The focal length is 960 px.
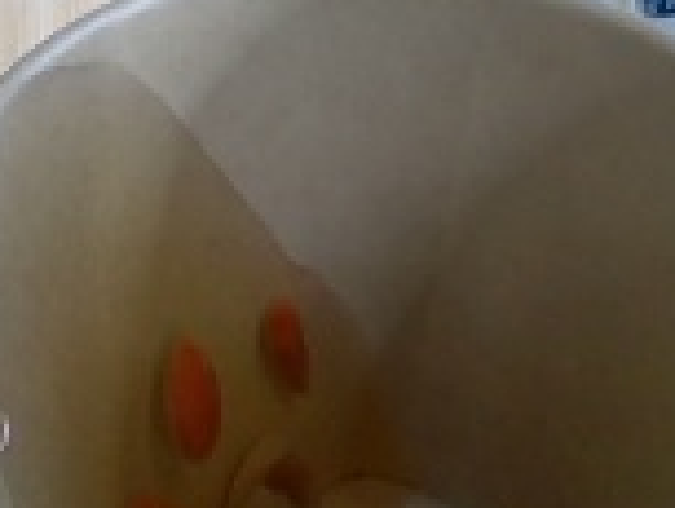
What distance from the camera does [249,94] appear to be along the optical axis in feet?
0.322

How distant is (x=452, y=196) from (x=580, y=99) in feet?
0.071

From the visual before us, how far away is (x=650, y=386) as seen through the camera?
3.90 inches

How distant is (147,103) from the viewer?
0.299 feet

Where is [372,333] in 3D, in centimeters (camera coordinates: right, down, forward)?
(0.4, 1.0, 13.0)

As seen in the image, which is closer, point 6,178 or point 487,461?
point 6,178

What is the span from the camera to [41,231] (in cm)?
8.4

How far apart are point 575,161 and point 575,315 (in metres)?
0.018

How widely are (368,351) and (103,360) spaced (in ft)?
0.147

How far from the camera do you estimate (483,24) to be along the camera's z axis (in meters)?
0.097

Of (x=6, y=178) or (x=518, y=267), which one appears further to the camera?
(x=518, y=267)

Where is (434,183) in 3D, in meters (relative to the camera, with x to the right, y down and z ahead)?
(0.011, -0.008, 0.113)

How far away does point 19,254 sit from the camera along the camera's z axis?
8.1 centimetres

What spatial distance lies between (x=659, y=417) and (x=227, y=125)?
52 mm

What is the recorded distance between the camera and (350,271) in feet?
0.404

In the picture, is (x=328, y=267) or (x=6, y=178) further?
(x=328, y=267)

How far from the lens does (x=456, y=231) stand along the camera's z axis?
11.7 cm

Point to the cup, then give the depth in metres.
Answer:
[584, 223], 0.103 metres
